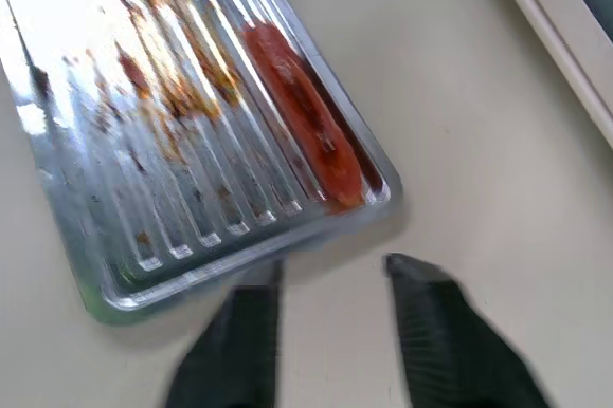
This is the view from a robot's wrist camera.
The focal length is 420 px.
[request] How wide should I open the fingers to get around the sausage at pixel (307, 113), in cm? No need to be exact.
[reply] 2 cm.
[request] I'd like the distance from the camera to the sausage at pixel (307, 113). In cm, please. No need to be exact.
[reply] 20 cm.
